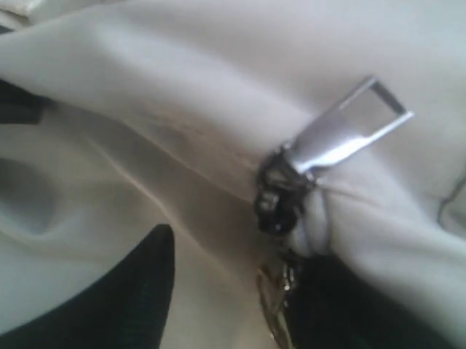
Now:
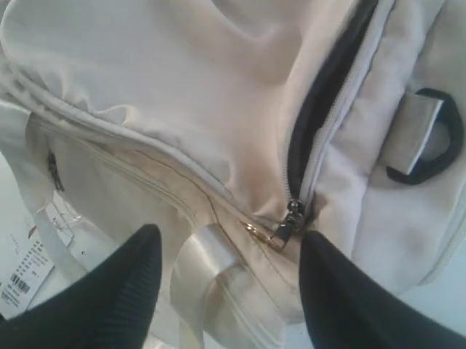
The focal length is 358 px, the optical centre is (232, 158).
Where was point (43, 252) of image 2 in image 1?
out of view
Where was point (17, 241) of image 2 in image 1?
out of view
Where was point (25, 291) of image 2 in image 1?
out of view
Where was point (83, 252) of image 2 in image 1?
out of view
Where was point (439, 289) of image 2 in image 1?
out of view
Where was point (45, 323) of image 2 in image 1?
on the gripper
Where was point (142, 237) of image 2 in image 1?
on the gripper
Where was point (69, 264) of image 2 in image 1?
out of view
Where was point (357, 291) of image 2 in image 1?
on the gripper
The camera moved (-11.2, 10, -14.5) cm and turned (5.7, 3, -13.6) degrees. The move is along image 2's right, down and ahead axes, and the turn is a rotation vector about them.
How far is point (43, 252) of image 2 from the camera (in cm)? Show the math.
In image 1: out of view, so can't triangulate
Depth ≈ 41.2 cm
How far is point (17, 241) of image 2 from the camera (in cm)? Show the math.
In image 1: out of view, so can't triangulate
Depth ≈ 42.9 cm
